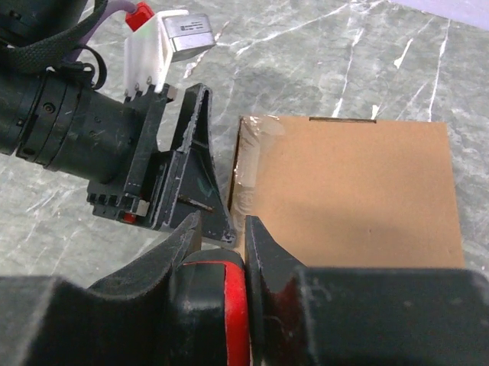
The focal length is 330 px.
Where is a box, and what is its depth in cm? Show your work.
Pixel: (341, 181)
Edges: (231, 187), (454, 197)
Size in pixels = sqrt((454 - 231)^2 + (197 - 187)^2) = 223 px
True size ≈ 18.2 cm
Distance = focal length * true size / size in pixels = 330 * 18.2 / 223 = 26.9 cm
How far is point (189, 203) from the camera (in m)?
0.23
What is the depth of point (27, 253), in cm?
34.8
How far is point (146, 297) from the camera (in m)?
0.06
